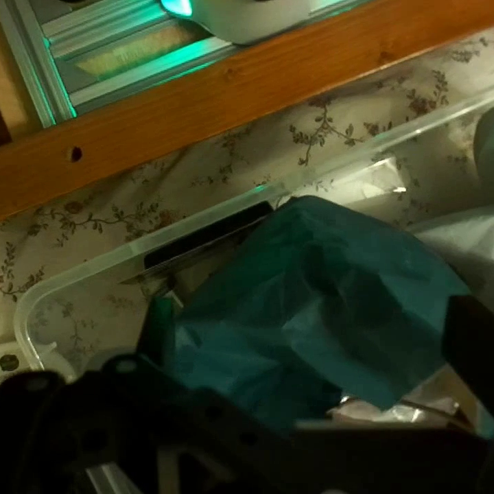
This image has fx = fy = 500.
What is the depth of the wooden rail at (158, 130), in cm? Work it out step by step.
Physical span ≈ 6.2 cm
Opposite edges: (144, 92), (168, 153)
Span in the image = √((168 − 144)² + (153 − 92)²) = 66 px
Depth = focal length × physical span ÷ span in the image = 500 × 6.2 ÷ 66 = 47.0 cm
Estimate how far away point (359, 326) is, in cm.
22.6
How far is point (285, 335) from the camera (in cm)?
24.6
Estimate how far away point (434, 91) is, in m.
0.601
